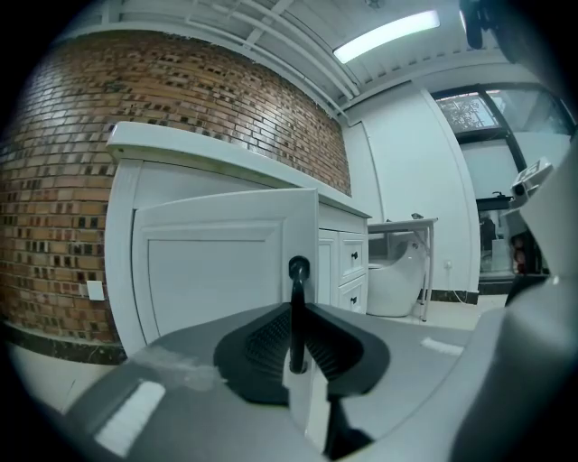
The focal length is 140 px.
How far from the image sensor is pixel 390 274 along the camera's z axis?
82.8 centimetres

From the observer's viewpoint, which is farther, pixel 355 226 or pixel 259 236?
pixel 355 226

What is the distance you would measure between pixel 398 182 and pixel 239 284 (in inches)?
73.67

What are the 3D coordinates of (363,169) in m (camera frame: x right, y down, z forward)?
(0.972, -0.858, 1.618)

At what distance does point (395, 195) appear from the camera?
4.369ft

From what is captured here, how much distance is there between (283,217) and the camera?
13.0cm

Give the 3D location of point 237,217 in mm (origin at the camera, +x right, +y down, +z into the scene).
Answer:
(-56, -15, 135)

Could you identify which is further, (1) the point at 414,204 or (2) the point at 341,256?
(1) the point at 414,204

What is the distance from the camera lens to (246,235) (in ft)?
0.45

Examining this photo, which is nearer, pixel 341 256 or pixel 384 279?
pixel 341 256

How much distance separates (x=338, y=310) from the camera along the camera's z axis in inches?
3.33

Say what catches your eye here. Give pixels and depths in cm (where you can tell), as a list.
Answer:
- handle [296, 271]: 12.0 cm
- door panel [218, 262]

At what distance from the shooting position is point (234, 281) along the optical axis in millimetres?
133

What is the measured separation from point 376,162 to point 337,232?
163.7 cm

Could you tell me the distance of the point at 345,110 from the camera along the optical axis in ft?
5.92

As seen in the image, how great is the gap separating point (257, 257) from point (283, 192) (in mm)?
69

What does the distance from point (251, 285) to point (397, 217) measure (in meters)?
1.72

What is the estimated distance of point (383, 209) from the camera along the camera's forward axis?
1.41 meters
